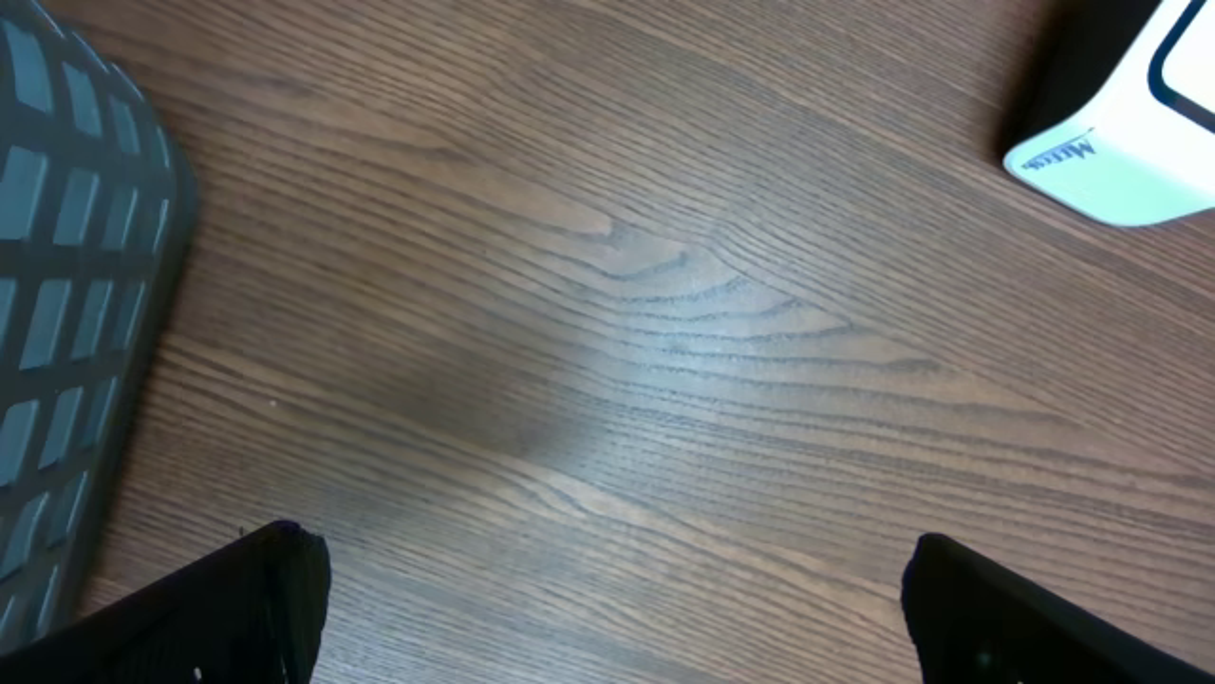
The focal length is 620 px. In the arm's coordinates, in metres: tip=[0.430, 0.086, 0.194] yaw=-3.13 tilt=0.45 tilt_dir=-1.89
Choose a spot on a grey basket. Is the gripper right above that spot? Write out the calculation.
Grey basket: at (95, 170)
Going straight down, the gripper lands at: (543, 400)
Offset right in the image ≈ -0.137 m
Offset up in the image ≈ 0.081 m
Image right, in the arm's axes = (cos(yaw), sin(yaw)) = (cos(-3.13), sin(-3.13)) = (-1.000, -0.012)
Image up, in the arm's axes = (-sin(yaw), cos(yaw)) = (0.012, -1.000)
Move = offset right × image right + offset up × image up = -0.137 × (-1.000, -0.012) + 0.081 × (0.012, -1.000) = (0.138, -0.079) m
Goal = tip + move = (0.430, 0.086) + (0.138, -0.079) = (0.568, 0.007) m
Length of the move = √(0.138² + (-0.079)²) = 0.159 m
Lined up (within 0.02 m)? 0.159 ≥ 0.02, so no
